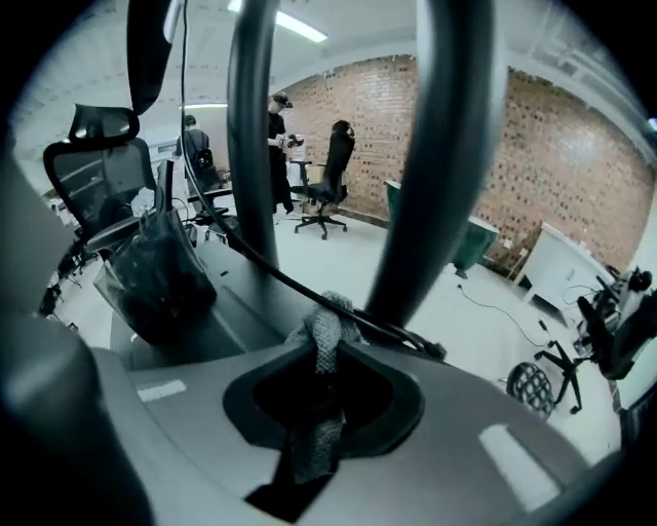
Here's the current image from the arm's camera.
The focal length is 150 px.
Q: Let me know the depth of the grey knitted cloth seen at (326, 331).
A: ~9.7 cm.
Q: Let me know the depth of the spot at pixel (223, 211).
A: ~55.0 cm.
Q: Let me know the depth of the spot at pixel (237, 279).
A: ~18.2 cm.
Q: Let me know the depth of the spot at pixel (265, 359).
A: ~7.3 cm.
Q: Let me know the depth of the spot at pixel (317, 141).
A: ~226.0 cm.
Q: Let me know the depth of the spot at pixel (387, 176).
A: ~188.2 cm.
